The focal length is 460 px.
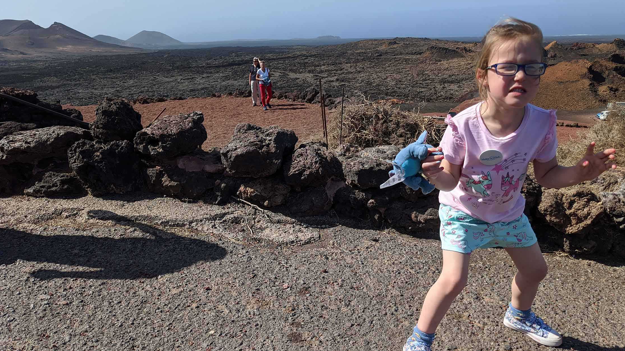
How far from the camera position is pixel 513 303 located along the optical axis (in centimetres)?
229

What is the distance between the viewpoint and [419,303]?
2.59 m

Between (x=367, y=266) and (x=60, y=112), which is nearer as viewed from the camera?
(x=367, y=266)

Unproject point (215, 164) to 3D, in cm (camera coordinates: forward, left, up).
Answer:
(408, 85, 10)

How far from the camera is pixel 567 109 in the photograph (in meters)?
11.2

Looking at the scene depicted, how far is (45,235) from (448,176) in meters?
3.18

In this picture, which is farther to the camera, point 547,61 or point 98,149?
point 547,61

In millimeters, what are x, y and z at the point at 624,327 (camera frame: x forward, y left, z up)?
(2341, -1603, -779)

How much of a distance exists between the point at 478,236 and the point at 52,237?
3150 mm

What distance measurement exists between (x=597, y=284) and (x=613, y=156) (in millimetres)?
1324

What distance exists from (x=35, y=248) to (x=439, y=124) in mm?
4142

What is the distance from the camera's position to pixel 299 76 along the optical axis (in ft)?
76.5

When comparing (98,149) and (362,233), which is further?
(98,149)

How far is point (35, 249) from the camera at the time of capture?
11.1 ft

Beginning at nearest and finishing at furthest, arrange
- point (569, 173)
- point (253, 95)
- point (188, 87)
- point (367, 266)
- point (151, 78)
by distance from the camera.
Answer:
point (569, 173) < point (367, 266) < point (253, 95) < point (188, 87) < point (151, 78)

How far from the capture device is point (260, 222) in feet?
12.0

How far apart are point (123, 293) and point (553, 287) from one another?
2570 millimetres

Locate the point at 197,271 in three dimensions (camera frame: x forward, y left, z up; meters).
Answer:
(3.01, 0.75, -0.62)

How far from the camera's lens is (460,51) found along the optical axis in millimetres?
30809

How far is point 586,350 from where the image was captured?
219 cm

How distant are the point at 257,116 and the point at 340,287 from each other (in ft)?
23.8

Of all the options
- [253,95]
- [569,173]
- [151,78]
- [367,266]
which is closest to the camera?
[569,173]

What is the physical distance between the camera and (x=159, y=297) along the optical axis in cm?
274
